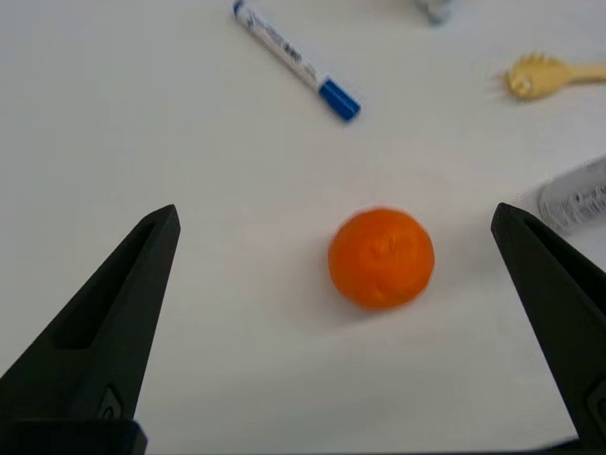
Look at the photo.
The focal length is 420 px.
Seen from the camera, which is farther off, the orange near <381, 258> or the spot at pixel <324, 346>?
spot at pixel <324, 346>
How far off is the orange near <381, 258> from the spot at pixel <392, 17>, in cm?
25
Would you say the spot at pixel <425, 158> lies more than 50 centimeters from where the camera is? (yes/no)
no
